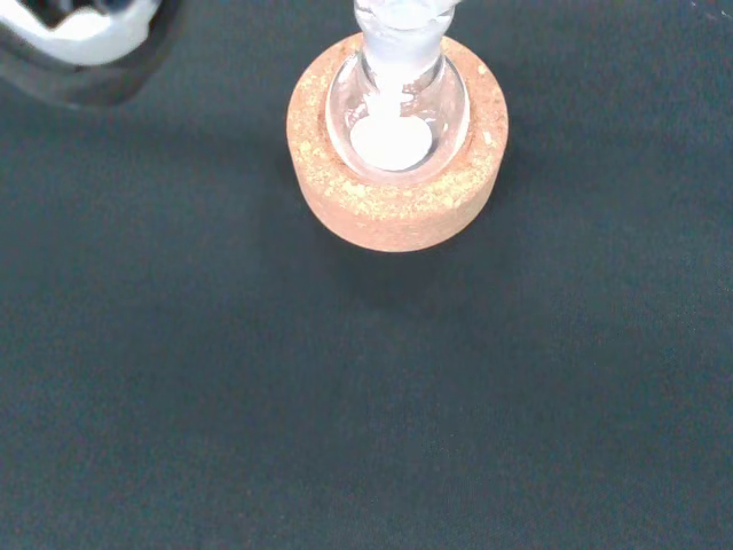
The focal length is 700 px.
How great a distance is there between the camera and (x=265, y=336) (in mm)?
254

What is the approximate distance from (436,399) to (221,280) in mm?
91

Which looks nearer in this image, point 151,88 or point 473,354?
point 473,354

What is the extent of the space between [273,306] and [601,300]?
0.12m

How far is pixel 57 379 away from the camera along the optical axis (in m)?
0.25

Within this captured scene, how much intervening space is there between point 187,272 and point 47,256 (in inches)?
2.11

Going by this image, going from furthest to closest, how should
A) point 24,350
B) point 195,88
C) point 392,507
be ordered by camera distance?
point 195,88, point 24,350, point 392,507

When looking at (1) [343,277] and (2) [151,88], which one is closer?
(1) [343,277]

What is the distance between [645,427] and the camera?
241mm

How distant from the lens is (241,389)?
24.8 cm

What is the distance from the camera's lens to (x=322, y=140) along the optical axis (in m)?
0.24

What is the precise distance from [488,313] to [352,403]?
5.9cm

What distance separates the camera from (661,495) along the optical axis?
0.23 m

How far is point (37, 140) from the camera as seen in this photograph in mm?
282

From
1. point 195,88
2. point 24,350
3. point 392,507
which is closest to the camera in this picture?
point 392,507

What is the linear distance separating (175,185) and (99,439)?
99 millimetres

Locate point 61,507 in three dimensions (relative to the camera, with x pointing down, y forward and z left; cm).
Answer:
(7.8, 23.8, 10.4)

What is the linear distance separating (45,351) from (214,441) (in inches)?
2.80

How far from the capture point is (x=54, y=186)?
276 mm

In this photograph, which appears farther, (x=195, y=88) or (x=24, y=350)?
(x=195, y=88)

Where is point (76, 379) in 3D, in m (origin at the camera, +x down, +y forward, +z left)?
(0.037, 0.251, 0.104)

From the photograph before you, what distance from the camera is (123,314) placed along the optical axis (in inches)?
10.17

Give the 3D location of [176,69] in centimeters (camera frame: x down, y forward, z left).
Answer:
(-8.6, 29.1, 8.0)
